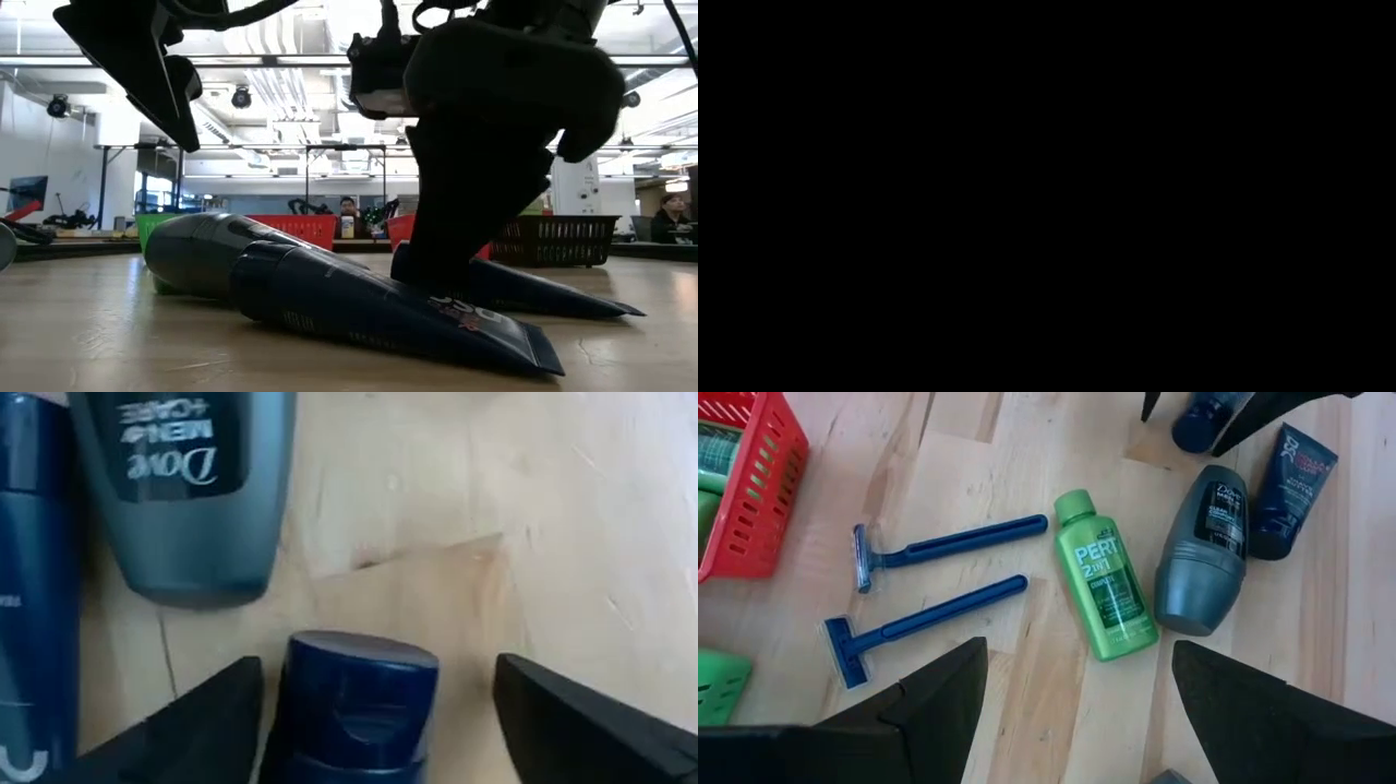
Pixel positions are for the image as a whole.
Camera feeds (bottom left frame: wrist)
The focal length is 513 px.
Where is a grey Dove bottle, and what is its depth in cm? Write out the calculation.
Pixel: (179, 443)
Edge pixels: (87, 463), (289, 463)
Size in the image = 289 - 87 = 202 px
Real size ≈ 3.7 cm
Depth = focal length · real size / size in the image = 513 · 3.7 / 202 = 9.4 cm
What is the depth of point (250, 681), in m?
0.09
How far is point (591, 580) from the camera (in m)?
0.11
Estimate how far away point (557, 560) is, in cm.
11.4
